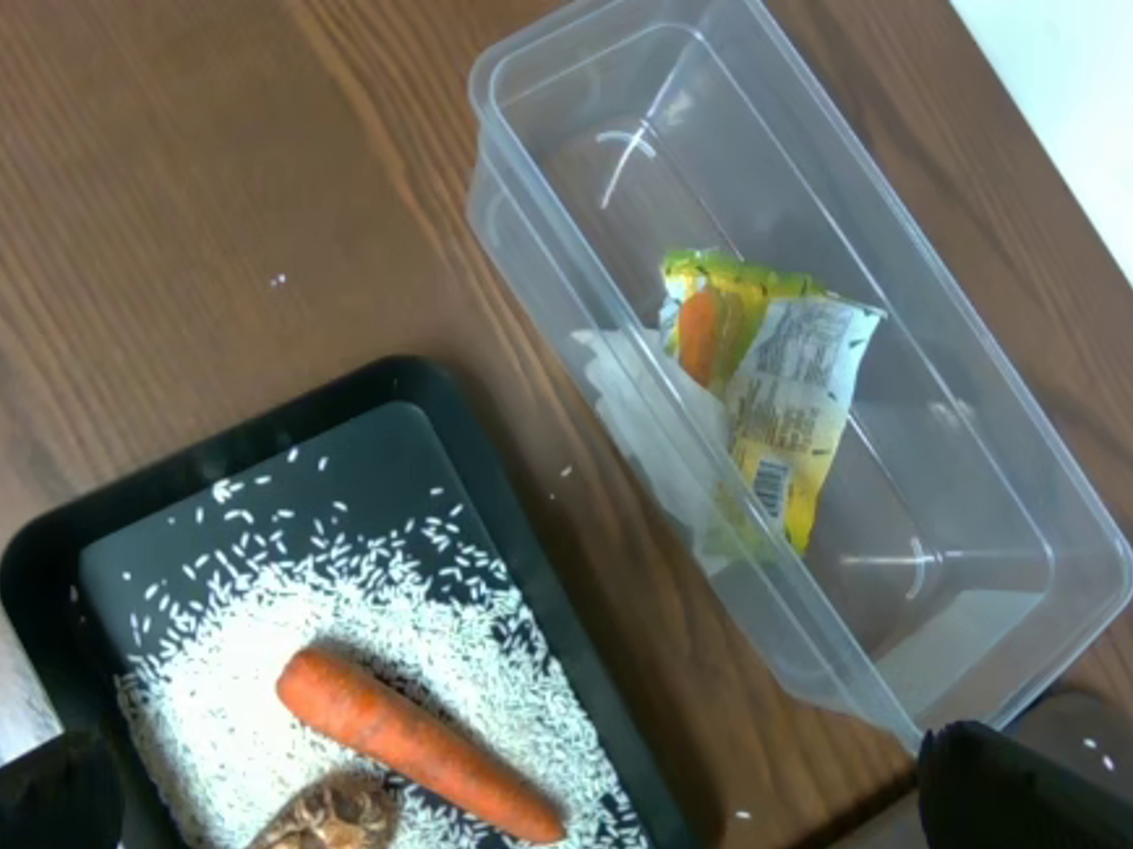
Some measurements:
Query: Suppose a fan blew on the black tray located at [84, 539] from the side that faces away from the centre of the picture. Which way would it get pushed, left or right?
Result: right
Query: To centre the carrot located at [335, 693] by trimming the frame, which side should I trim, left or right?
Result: right
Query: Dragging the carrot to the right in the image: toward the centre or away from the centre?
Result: toward the centre
